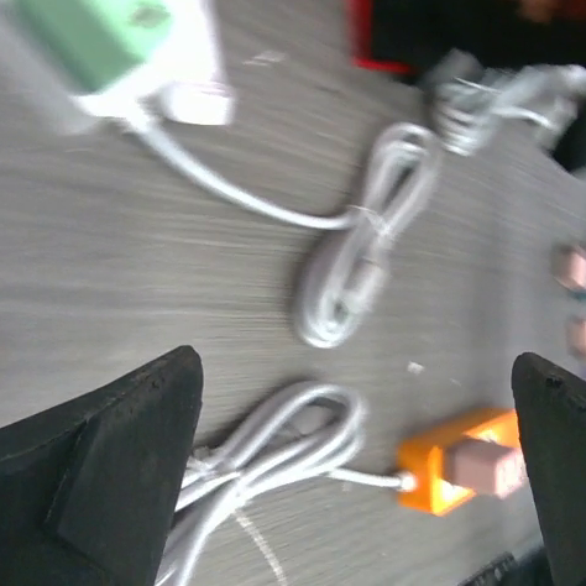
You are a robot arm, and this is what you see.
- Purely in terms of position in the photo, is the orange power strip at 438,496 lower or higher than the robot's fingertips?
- Lower
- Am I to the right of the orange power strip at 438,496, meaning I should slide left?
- No
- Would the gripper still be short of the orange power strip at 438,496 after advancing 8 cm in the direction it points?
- No
